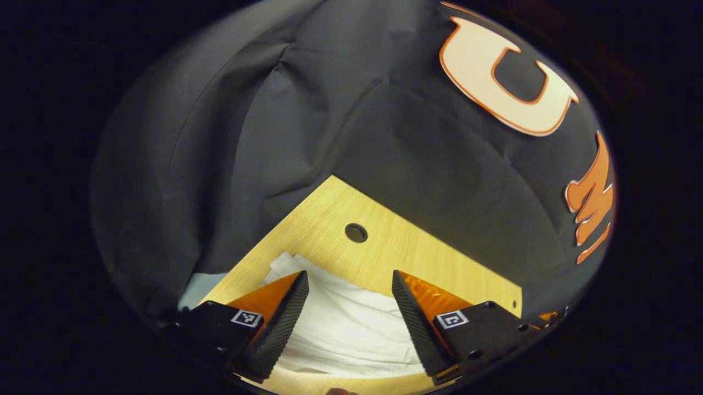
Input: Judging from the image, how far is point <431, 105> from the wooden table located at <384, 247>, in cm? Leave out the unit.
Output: 35
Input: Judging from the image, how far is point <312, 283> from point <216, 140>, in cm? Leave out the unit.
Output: 35
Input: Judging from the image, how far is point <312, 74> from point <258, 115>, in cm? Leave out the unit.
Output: 14
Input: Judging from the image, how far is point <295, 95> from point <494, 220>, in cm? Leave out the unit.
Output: 58
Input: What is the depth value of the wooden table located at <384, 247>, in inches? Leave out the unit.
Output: 15
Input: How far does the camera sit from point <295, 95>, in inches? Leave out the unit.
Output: 10
